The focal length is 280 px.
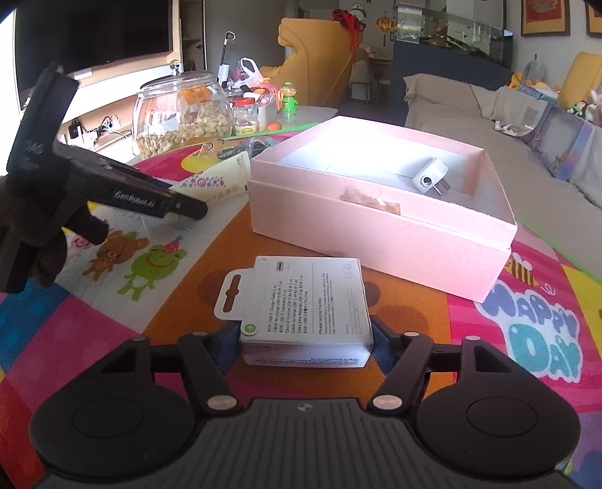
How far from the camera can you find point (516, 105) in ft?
3.660

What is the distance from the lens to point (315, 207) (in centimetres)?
19.8

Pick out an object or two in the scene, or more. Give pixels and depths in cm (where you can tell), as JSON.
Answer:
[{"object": "colourful play mat", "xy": [534, 331], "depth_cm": 15.5}, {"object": "dark television", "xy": [94, 34]}, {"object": "yellow chair", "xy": [320, 60], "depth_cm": 159.4}]

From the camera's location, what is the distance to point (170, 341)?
0.506 feet

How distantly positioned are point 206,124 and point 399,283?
0.625 meters

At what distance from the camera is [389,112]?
1.958 m

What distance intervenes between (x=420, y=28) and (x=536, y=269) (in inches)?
90.46

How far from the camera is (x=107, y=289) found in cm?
18.4

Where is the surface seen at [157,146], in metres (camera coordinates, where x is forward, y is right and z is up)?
(0.576, -0.356, 0.261)

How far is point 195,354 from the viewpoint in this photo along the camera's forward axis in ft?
0.248

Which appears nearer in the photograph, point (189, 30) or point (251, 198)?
point (251, 198)

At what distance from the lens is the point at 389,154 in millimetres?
327

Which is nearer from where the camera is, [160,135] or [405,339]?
[405,339]

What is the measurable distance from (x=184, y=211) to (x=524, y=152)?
4.070ft

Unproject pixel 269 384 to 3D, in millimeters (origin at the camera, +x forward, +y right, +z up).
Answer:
(136, -18, -69)

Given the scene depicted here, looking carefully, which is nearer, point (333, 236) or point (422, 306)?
point (422, 306)

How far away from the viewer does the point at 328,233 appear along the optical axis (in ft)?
0.673

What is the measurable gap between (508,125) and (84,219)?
1.616m
